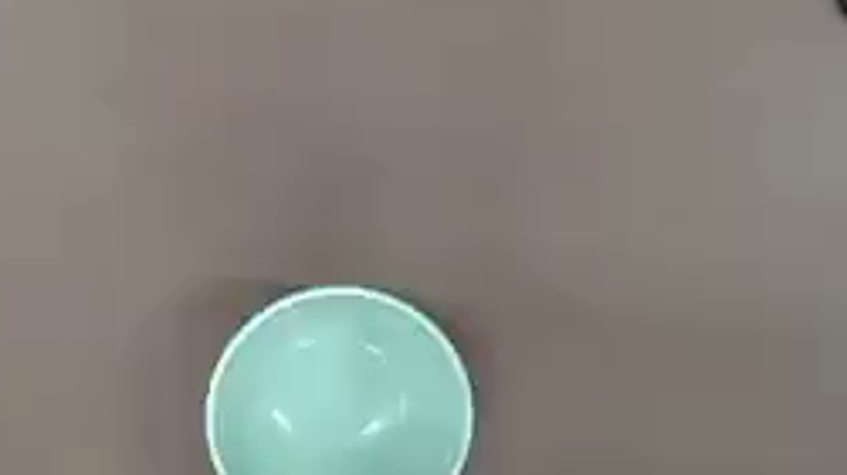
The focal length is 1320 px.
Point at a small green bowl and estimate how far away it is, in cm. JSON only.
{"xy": [340, 388], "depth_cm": 63.4}
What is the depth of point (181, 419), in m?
0.649
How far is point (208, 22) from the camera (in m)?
0.625
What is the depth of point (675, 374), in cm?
64.6
